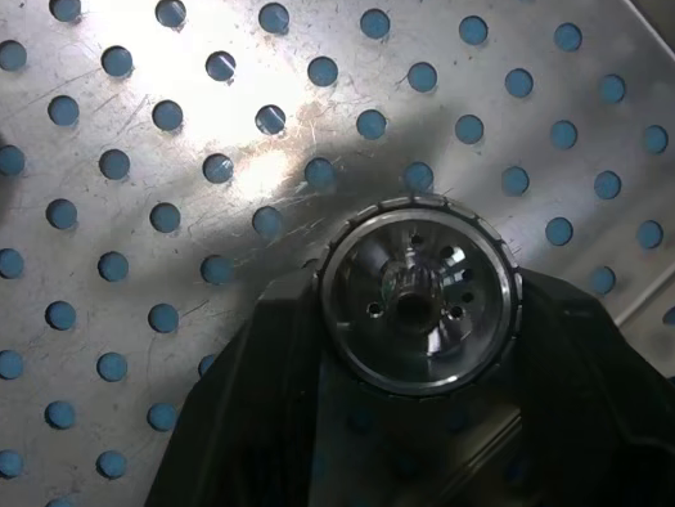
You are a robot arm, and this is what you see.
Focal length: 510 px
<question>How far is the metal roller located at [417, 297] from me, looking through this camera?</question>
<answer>9.4 centimetres</answer>
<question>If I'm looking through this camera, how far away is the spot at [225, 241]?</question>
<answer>11.7 centimetres</answer>
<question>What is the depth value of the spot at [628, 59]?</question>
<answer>11.4 centimetres</answer>
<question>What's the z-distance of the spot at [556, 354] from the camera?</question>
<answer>7.7 centimetres</answer>
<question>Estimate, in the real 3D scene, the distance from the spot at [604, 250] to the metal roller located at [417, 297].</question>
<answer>5.3 centimetres</answer>
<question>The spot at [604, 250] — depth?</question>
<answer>11.5 centimetres</answer>
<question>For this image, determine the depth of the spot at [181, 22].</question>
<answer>11.5 centimetres</answer>
